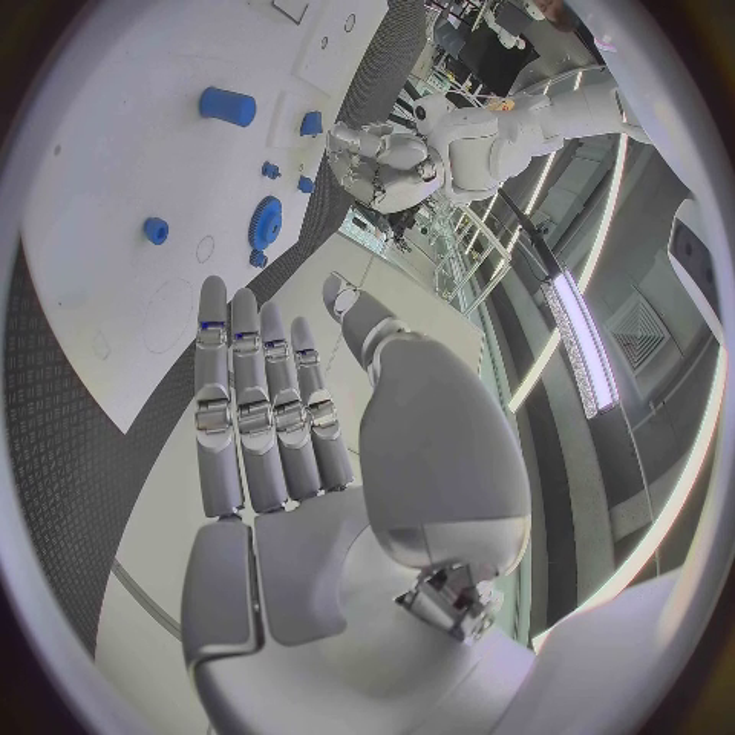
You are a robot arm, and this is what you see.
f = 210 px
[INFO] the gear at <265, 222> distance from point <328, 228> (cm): 44.4
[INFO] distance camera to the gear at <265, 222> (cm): 23.0
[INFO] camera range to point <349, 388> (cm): 134.9
